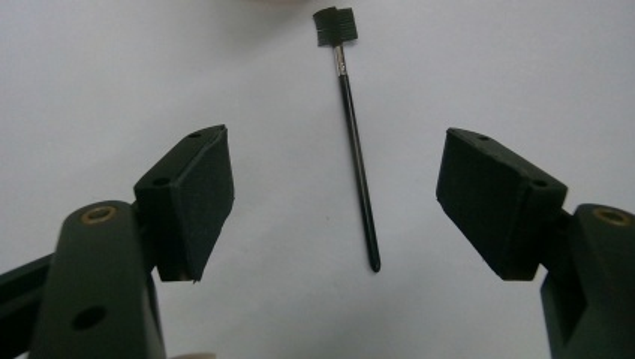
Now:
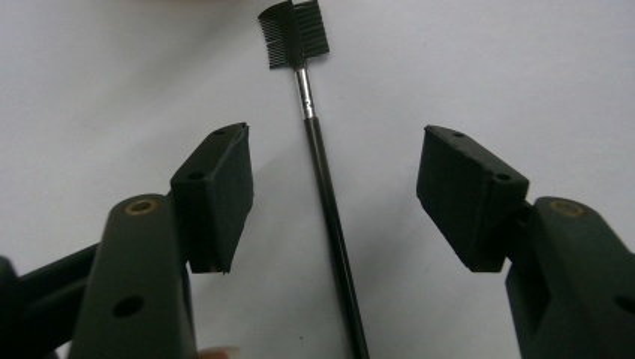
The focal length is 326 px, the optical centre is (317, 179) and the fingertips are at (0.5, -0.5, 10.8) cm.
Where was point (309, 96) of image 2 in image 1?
[343, 64]
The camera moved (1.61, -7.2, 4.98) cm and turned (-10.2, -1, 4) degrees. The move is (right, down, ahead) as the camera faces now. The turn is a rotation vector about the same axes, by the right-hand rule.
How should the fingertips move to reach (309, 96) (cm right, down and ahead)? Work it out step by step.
In image 1: (343, 64)
Lens distortion: small
Corrected for the turn = (343, 64) rotated by (10.2, 1, -4) degrees = (340, -9)
Shift in y = -9 - 96 = -105 px
Pixels from centre = -9 - 179 = -188 px
Depth = (focal length · move down - pixels from centre · move ahead) / shift = (326 · (-7.2) - (-188) · 4.98) / (-105) = (-2347.2 - (-936.24)) / (-105) = -1410.96 / (-105) = 13.4 cm
Right of the camera = (x - centre x) · depth / focal length = (309 - 317) · 13.4 / 326 = -0.3 cm
Down from the camera = (y - centre y) · depth / focal length = (96 - 179) · 13.4 / 326 = -3.4 cm
From the fingertips = (right, down, depth) - fingertips = (-0.3, -3.4, 13.4) - (0.5, -0.5, 10.8) = (-0.8, -2.9, 2.6) cm
Would closing now pinch that exact spot? no
